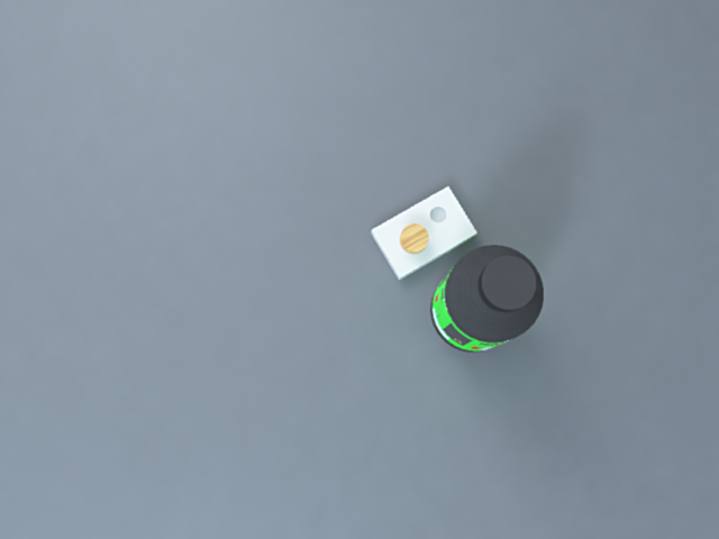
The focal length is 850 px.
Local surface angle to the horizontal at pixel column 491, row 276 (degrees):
0
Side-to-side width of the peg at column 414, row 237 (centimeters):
2
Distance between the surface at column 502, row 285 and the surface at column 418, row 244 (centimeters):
12
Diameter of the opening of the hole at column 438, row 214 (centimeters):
1
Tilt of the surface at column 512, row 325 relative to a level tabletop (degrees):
58
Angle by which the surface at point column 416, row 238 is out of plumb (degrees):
90
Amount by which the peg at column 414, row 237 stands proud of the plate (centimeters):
1
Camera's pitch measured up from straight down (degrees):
10
